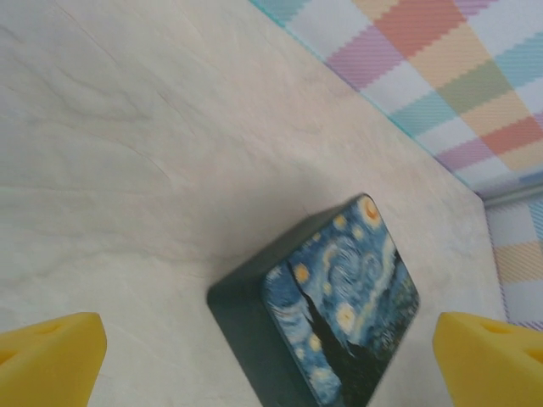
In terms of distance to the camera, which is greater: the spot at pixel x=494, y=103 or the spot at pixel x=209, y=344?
The spot at pixel x=494, y=103
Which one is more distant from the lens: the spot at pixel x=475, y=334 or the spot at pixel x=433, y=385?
The spot at pixel x=433, y=385
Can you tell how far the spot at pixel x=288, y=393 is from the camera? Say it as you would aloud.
Twenty-three centimetres
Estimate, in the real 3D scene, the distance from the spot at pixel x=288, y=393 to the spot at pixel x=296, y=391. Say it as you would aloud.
One centimetre
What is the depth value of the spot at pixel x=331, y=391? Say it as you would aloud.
Twenty-two centimetres
